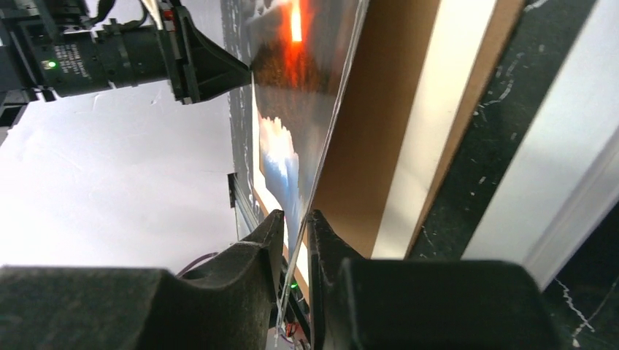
Which one is less deep in the scene, pixel [601, 224] or pixel [401, 177]?
Answer:
Should be pixel [601, 224].
Between pixel [215, 243] and pixel [39, 305], which is further from where the shot was taken?
Answer:
Pixel [215, 243] is the farther one.
What's the distance between pixel [215, 243] and pixel [531, 77]? No need to be exact.
Answer:
Somewhere around 756 millimetres.
How far is it from pixel [39, 305] over to pixel [18, 18]? No need to be exact.
Answer:
Looks like 360 millimetres.
